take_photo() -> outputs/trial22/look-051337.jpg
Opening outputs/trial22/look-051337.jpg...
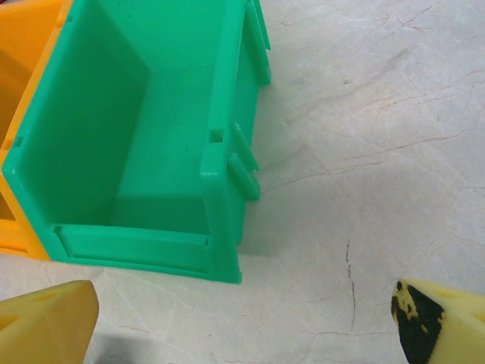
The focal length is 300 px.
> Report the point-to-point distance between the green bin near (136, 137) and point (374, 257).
My estimate is 19.0 centimetres.
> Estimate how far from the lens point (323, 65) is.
Close to 21.6 centimetres.
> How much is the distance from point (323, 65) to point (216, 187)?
I get 14.7 centimetres.
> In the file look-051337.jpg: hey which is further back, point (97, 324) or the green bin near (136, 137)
The green bin near (136, 137) is the farther one.
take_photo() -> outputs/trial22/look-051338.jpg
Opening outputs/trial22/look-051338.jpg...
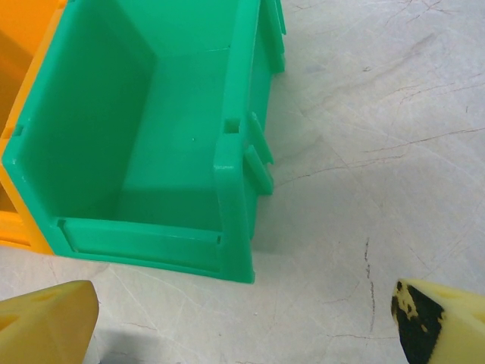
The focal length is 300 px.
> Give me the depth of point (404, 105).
I'd estimate 17.7 centimetres.
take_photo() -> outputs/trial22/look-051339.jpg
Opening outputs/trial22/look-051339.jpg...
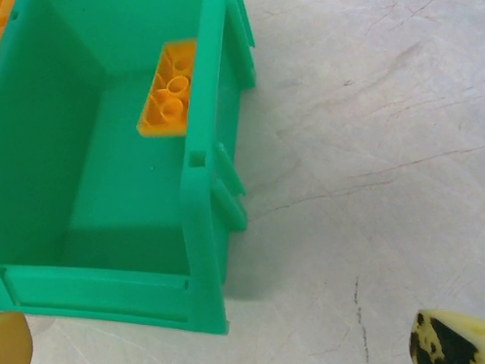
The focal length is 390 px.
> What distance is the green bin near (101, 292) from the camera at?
About 16.4 centimetres from the camera.
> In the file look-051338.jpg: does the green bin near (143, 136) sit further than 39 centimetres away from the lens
no
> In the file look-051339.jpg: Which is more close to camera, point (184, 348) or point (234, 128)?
Point (184, 348) is nearer.
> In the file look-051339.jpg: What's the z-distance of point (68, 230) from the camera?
That's 22.2 centimetres.
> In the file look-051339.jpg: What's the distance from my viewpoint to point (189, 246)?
Roughly 13.9 centimetres from the viewpoint.
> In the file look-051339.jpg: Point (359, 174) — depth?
20.3 centimetres.
